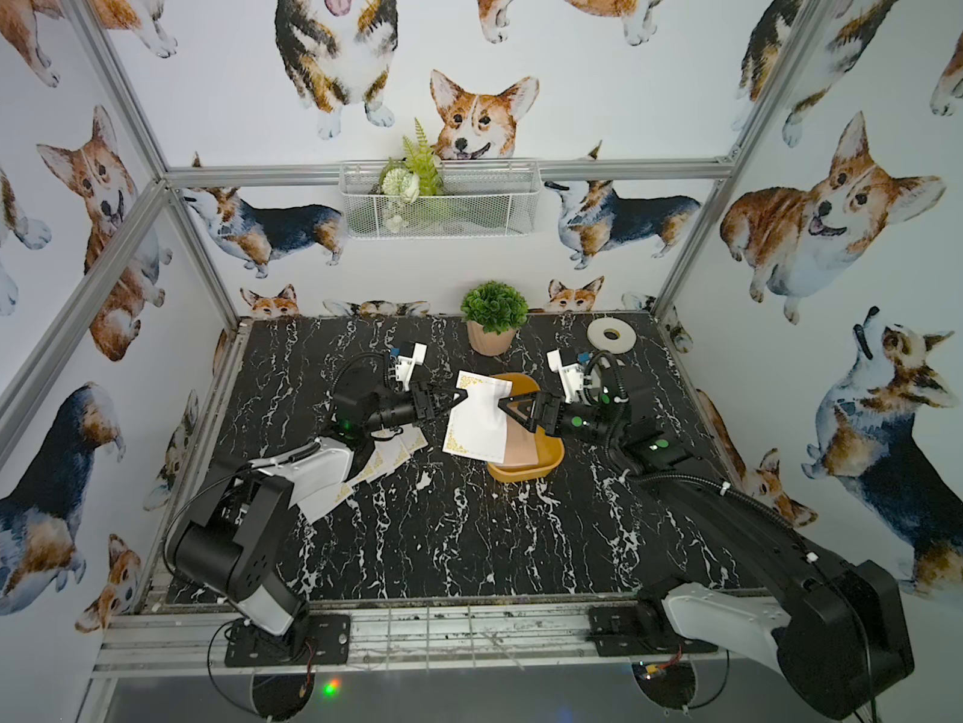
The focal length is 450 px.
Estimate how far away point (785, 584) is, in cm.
44.4
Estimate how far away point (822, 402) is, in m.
0.779
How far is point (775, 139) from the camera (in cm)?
86.4
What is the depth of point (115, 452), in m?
0.784
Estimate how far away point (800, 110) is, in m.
0.804
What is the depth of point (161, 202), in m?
0.920
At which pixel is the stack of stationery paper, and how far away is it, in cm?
(520, 446), 97.8 cm
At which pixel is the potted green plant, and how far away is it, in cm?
(492, 311), 101.3 cm
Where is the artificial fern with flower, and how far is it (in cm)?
(402, 182), 83.7 cm
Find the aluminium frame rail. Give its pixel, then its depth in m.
(175, 168), 0.938 m
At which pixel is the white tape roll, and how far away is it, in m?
(596, 331), 1.209 m
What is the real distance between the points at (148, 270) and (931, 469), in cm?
131.0
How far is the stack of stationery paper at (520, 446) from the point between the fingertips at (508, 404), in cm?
24.0
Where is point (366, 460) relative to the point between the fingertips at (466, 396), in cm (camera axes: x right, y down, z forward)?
-16.5, 9.5, -7.7
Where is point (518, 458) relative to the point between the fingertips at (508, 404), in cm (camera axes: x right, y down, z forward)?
5.2, 13.4, 17.8
